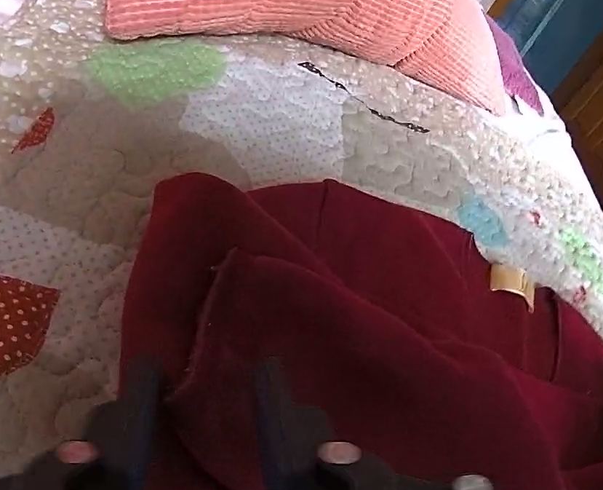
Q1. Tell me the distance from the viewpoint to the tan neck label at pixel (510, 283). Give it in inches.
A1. 11.1 in

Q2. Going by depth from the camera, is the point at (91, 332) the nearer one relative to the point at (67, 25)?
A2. Yes

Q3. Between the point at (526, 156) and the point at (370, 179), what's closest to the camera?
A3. The point at (370, 179)

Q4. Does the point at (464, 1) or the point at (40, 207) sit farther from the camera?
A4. The point at (464, 1)

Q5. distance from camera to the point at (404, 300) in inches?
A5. 8.6 in

